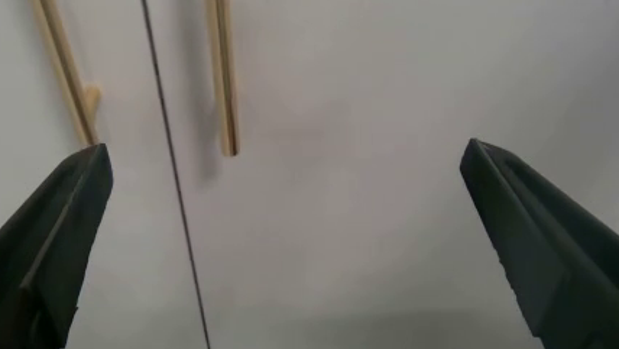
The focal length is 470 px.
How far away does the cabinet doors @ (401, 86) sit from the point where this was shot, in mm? Roughly 268 millimeters.
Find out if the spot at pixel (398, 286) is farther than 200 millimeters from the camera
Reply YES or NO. YES
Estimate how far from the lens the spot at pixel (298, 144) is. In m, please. The spot at pixel (298, 144) sits about 0.285 meters away.
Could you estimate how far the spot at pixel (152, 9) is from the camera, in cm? It's about 21.5 centimeters away.
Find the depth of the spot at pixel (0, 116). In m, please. The camera is 0.239 meters from the spot at pixel (0, 116).
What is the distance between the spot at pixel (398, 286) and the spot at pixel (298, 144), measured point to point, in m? Roughly 0.188 meters in a straight line.
